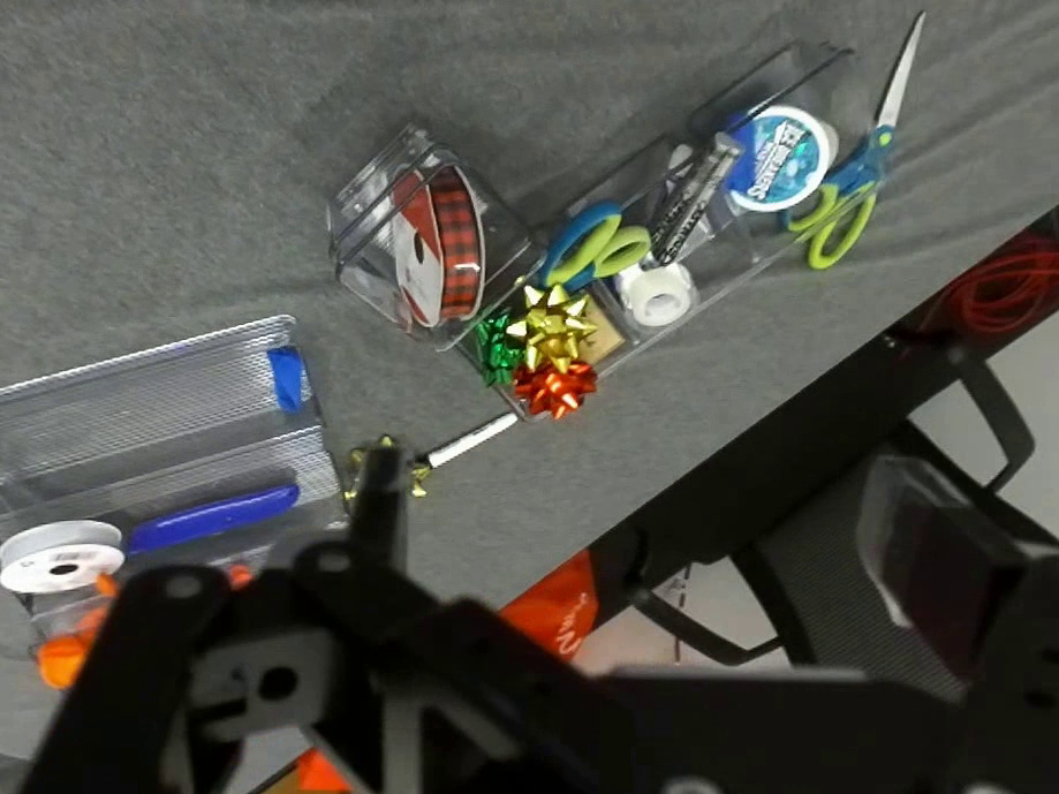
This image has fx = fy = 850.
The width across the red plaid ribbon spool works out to 51 mm.
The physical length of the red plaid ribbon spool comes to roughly 85 mm.
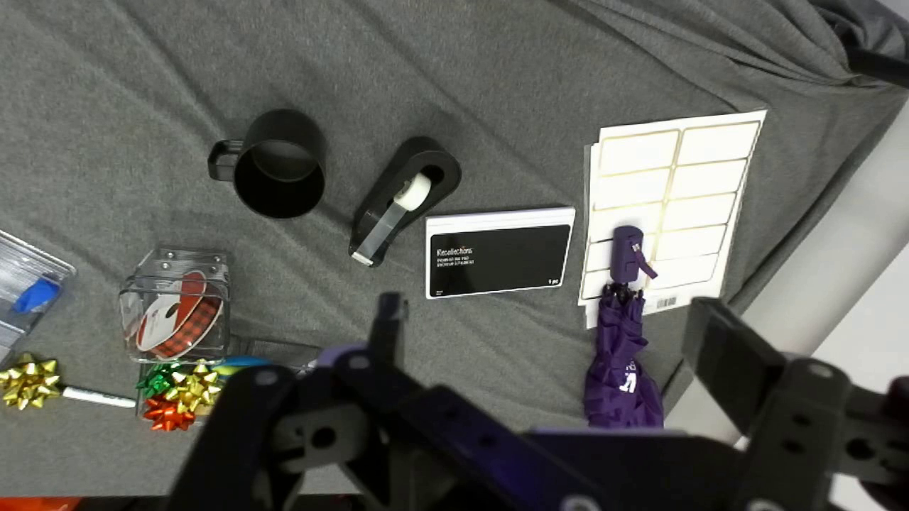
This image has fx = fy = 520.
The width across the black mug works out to 103 mm.
